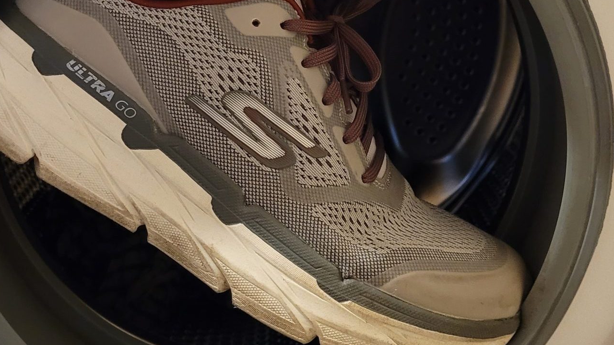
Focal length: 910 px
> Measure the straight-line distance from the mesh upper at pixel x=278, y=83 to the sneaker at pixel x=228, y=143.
3.8 cm
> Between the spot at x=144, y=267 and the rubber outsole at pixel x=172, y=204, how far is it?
12.5 cm
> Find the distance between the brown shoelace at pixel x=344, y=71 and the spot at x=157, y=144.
10.7 cm
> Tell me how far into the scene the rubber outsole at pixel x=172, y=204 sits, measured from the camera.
42.7 cm
